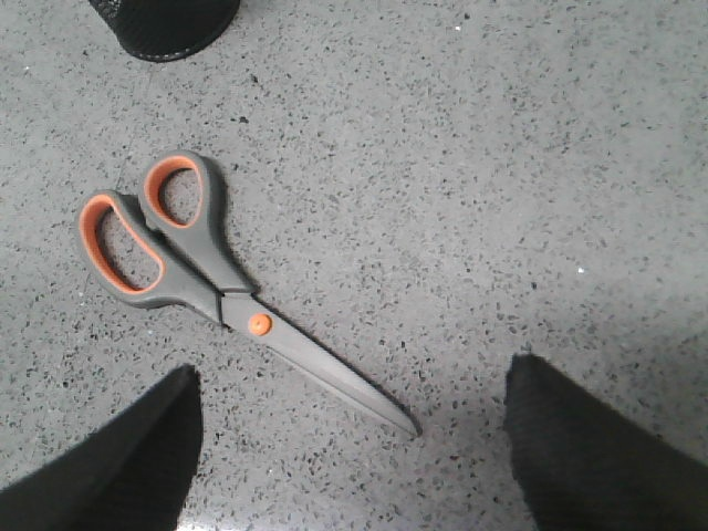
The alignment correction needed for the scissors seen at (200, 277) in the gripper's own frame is 7.2 cm left and 2.8 cm down.
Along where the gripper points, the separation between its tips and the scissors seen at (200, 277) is 13.6 cm.
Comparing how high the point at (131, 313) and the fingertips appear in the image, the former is higher.
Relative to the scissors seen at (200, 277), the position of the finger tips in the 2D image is lower.
